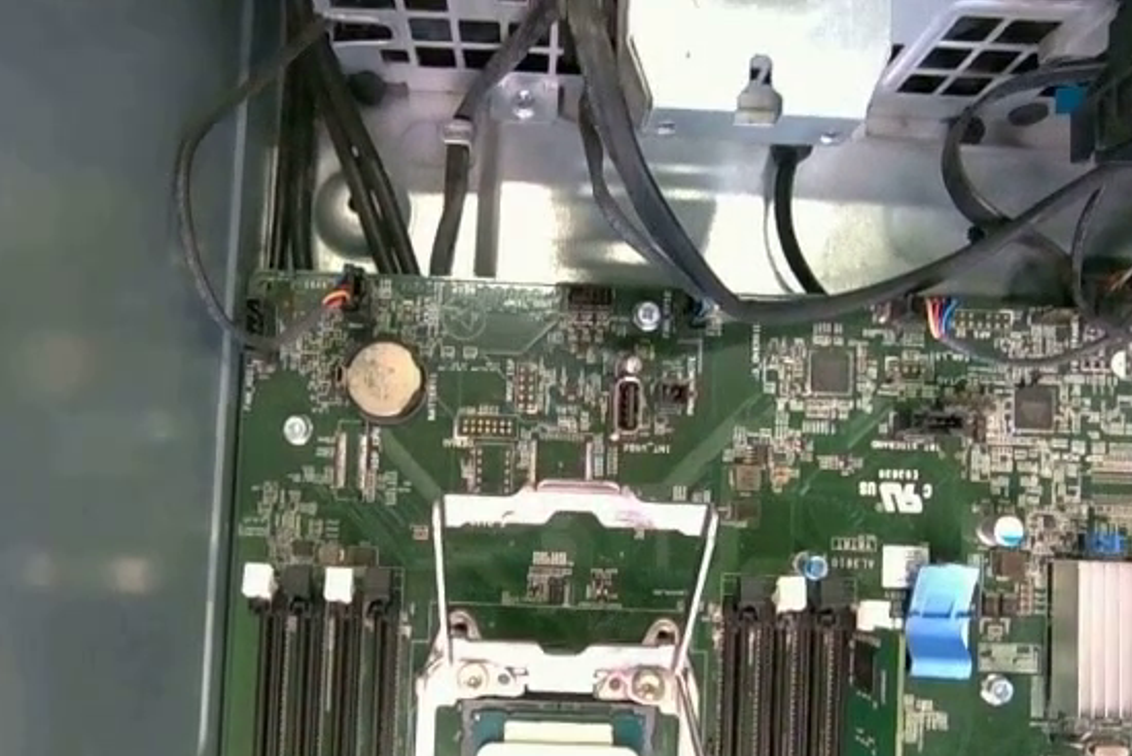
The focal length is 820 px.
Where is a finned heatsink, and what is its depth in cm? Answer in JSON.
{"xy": [1120, 635], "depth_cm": 21.2}
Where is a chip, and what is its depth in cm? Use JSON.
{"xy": [544, 742], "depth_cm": 21.3}
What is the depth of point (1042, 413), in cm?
22.6
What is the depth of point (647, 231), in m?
0.179
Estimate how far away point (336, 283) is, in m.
0.225
